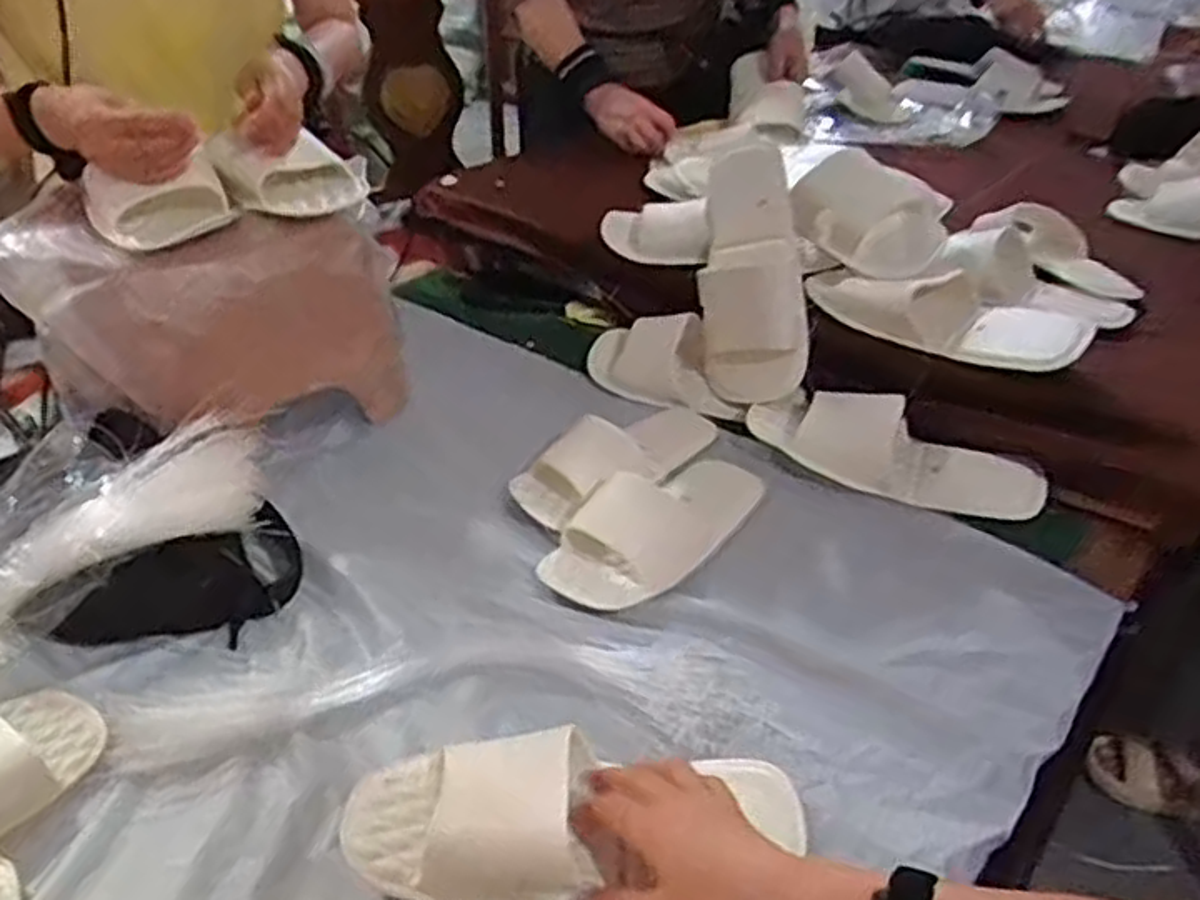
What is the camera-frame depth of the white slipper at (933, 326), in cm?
92.1
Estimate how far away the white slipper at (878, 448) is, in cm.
90.3
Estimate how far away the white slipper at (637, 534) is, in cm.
81.2
